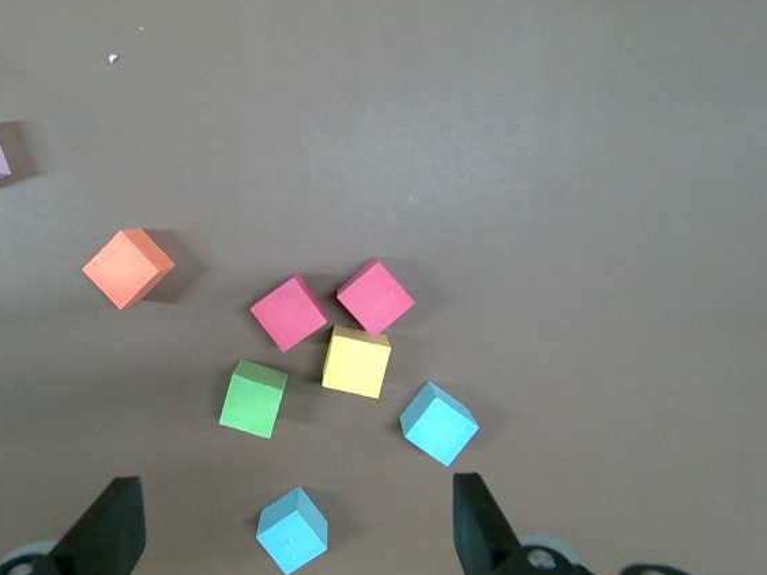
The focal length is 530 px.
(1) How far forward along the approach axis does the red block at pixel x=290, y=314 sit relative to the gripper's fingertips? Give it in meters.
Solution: 0.399 meters.
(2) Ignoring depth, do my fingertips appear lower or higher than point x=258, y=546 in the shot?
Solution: Higher.
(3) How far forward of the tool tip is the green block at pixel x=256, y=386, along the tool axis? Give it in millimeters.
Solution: 405 millimeters.
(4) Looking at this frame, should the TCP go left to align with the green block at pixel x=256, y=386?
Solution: Yes.
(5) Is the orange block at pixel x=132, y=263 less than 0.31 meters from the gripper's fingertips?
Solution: No.
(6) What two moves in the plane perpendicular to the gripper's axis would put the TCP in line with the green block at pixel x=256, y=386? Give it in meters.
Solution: Left by 0.070 meters and down by 0.093 meters.
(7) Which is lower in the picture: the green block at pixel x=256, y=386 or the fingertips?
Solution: The fingertips.
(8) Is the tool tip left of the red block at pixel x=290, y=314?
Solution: No.
